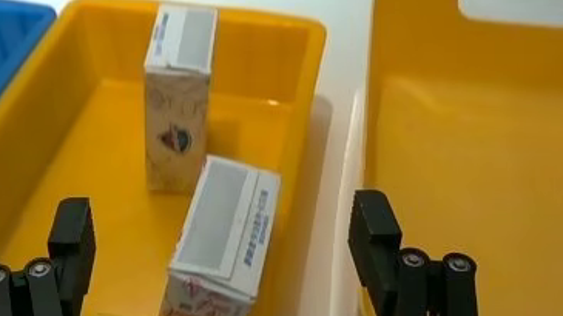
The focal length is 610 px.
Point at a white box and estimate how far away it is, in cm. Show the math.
Position in the image: (218, 261)
Edge pixels: (180, 239), (264, 259)
Size in pixels = √((264 − 180)² + (259 − 239)²) = 86 px
Physical size ≈ 3.2 cm
Distance = focal length × physical size ÷ size in pixels = 610 × 3.2 ÷ 86 = 22.7 cm
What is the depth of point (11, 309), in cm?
14.3
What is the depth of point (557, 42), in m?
0.377
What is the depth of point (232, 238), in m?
0.227
